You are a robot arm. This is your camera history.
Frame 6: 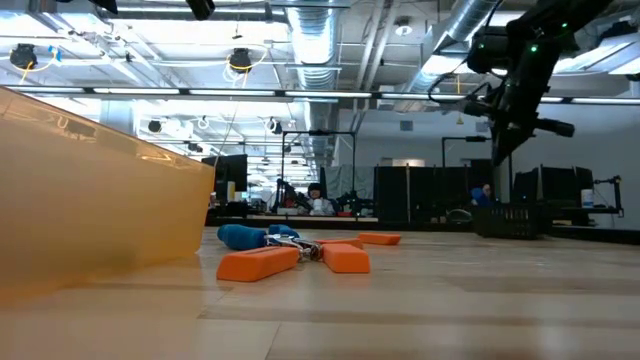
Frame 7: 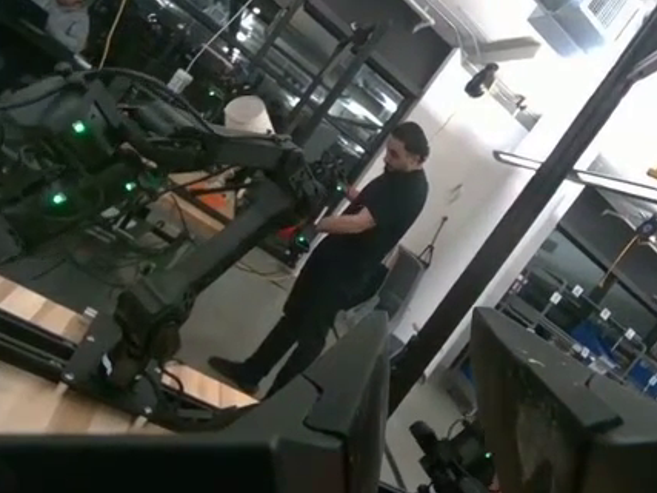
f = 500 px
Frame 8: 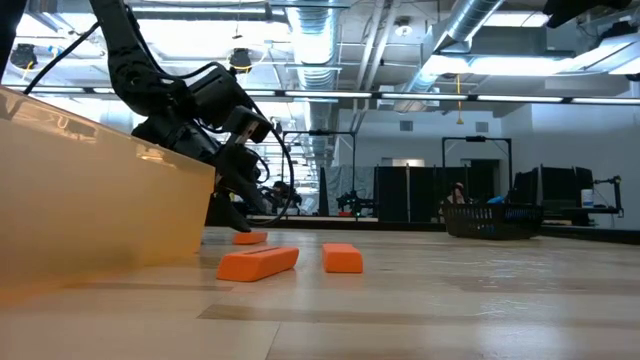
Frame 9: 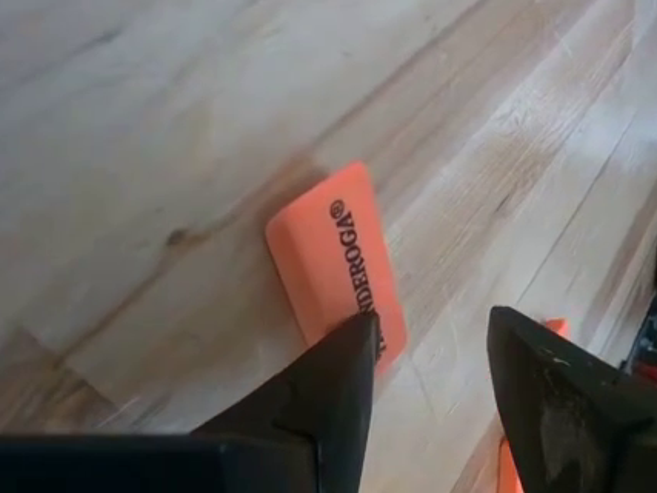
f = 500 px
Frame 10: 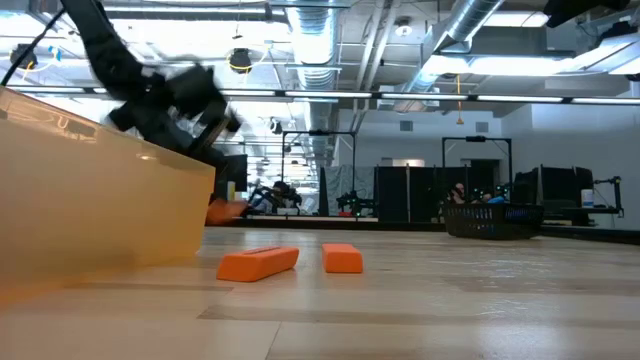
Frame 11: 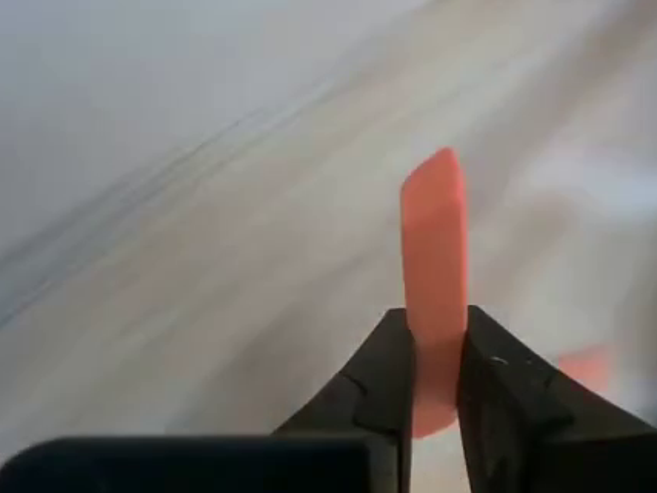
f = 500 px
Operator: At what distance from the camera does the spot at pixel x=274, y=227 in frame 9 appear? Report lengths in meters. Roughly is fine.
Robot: 0.1
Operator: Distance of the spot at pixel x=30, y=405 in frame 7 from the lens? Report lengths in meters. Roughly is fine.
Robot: 0.6
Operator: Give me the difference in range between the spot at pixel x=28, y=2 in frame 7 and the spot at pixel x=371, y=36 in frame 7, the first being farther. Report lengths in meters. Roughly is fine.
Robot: 1.5
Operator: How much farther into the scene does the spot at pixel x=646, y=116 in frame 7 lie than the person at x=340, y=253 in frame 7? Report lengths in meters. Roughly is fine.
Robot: 0.7
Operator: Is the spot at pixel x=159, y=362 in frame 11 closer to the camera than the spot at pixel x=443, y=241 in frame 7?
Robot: yes
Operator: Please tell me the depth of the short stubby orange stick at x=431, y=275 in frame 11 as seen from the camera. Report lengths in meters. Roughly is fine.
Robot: 0.1
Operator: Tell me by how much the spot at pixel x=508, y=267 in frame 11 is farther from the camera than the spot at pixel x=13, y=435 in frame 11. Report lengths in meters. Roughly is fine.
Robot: 0.1
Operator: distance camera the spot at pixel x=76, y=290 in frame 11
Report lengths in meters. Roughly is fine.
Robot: 0.1
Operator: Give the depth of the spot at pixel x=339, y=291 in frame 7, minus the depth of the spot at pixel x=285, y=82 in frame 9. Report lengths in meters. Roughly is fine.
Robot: 2.5
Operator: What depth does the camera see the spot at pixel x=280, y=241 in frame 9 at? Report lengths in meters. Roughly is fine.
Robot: 0.1
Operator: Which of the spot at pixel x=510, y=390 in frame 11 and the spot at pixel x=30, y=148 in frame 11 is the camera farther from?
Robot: spot at pixel x=30, y=148 in frame 11
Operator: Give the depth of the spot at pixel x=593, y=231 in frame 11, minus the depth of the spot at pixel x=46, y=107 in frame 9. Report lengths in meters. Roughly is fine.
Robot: 0.2
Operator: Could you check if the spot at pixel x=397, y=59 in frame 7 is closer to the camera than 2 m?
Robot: no
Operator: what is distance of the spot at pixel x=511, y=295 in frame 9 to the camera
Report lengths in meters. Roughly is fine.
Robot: 0.2
